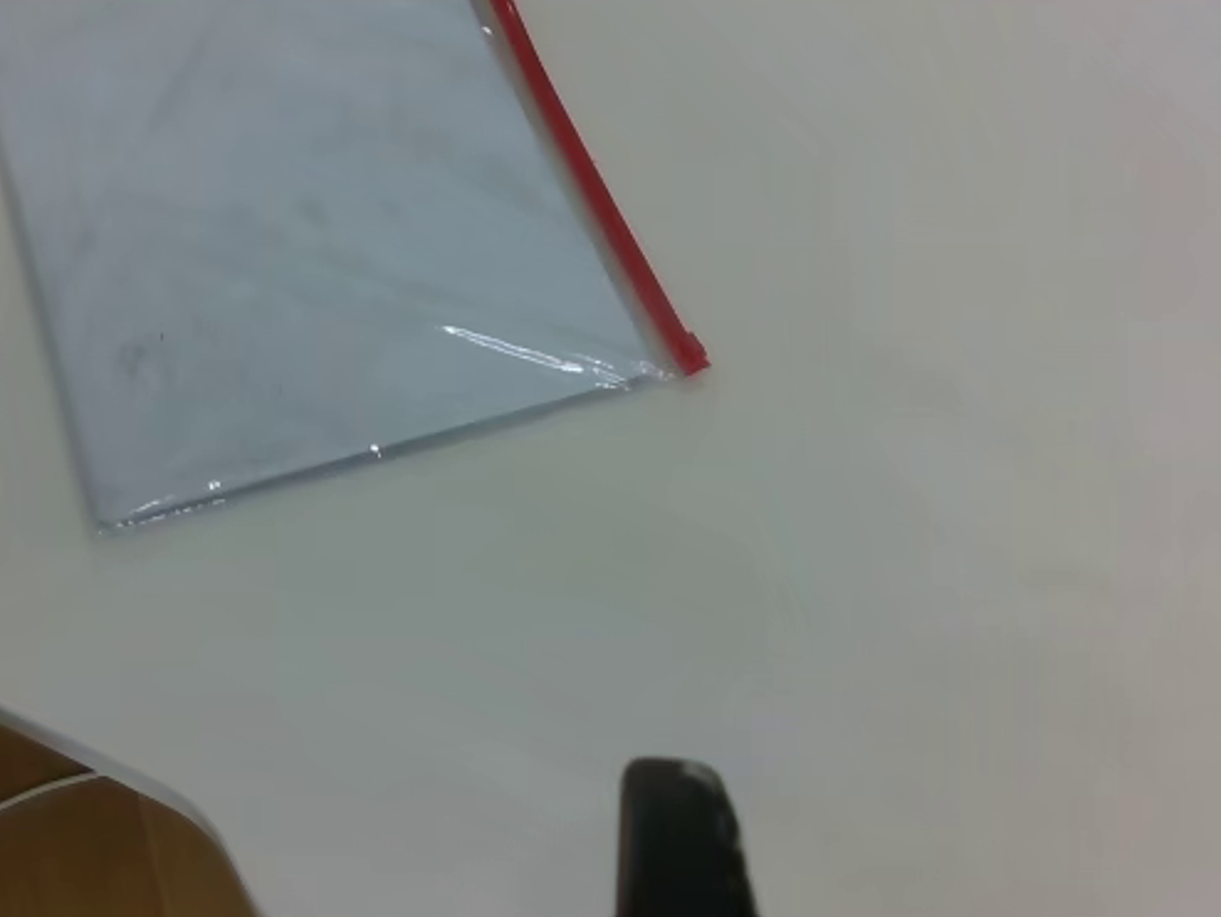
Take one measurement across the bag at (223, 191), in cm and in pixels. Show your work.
True size ~ 23.0 cm
Edge pixels: (20, 247), (556, 101)
Size in pixels = sqrt((556 - 20)**2 + (247 - 101)**2) = 556 px
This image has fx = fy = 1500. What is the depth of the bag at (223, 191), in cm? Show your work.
Distance from the camera = focal length * true size / size in pixels = 1500 * 23.0 / 556 = 62.1 cm
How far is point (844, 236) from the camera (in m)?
0.607
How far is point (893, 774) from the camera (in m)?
0.486
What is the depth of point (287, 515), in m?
0.532
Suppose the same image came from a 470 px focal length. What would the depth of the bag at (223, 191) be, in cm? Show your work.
Distance from the camera = focal length * true size / size in pixels = 470 * 23.0 / 556 = 19.4 cm
